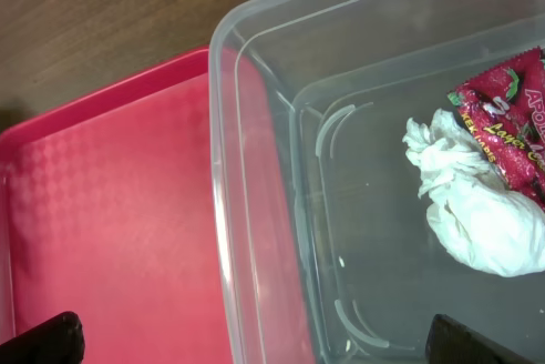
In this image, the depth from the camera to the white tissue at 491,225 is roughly 15.8 cm.
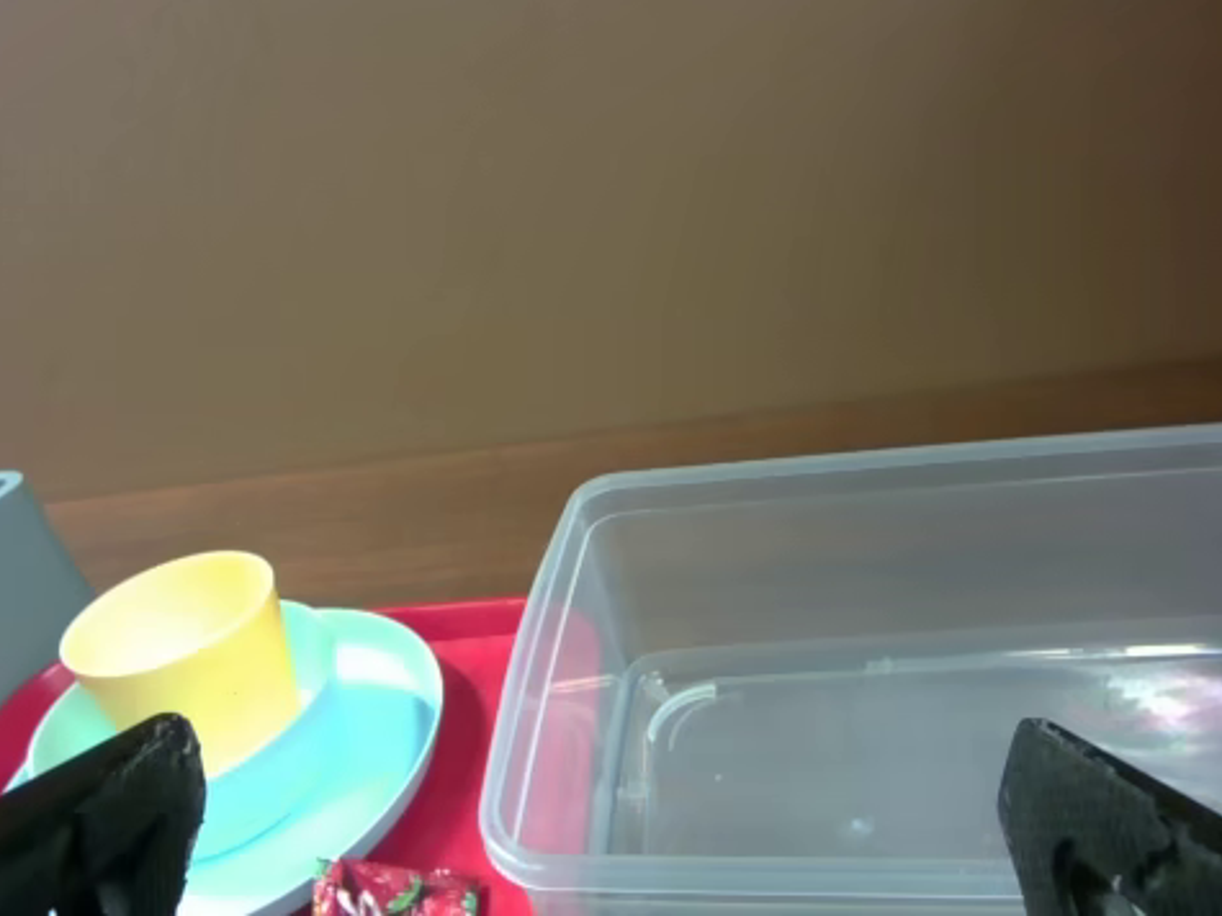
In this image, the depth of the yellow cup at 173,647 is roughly 31.3 cm.
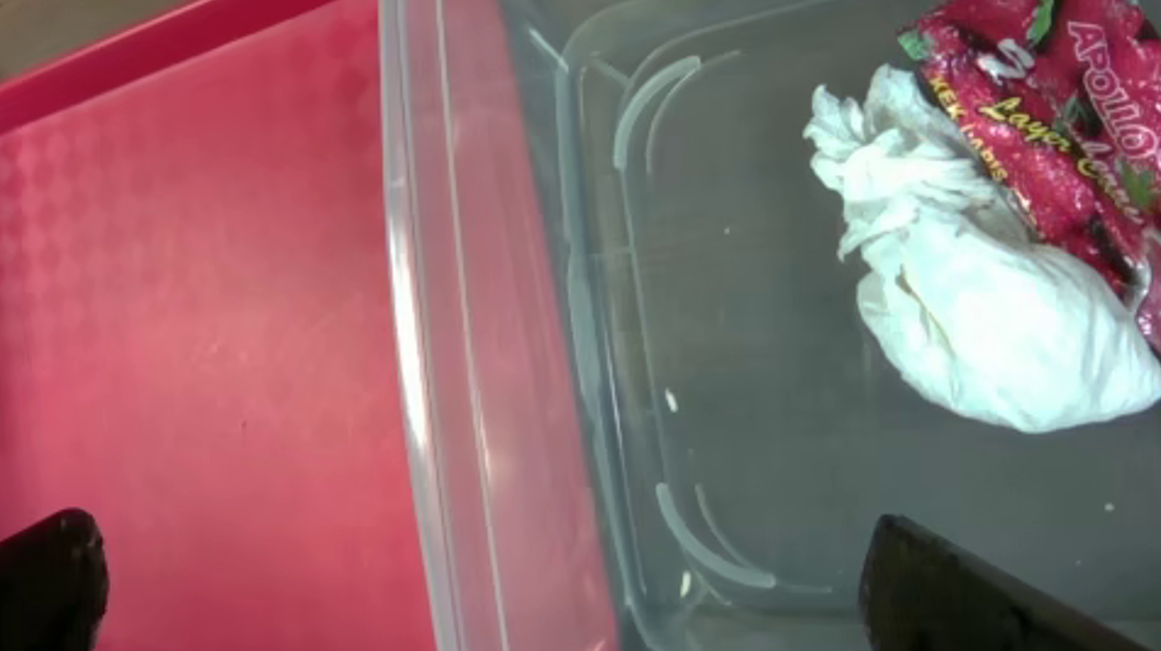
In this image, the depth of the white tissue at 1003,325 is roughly 15.8 cm.
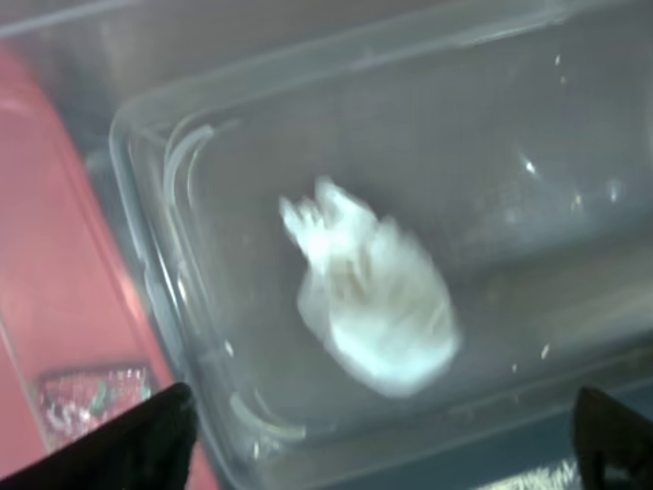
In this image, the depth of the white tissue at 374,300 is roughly 19.7 cm.
